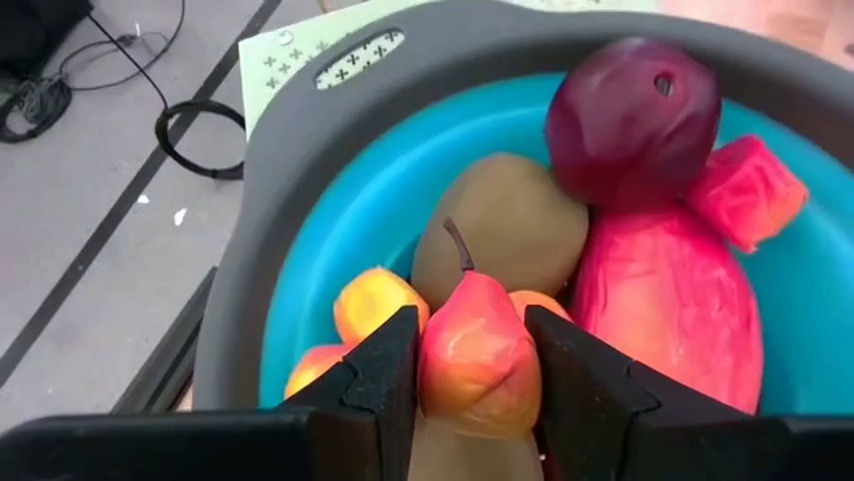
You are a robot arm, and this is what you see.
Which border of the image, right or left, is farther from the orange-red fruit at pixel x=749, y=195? left
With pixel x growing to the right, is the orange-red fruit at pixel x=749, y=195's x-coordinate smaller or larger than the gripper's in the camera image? larger
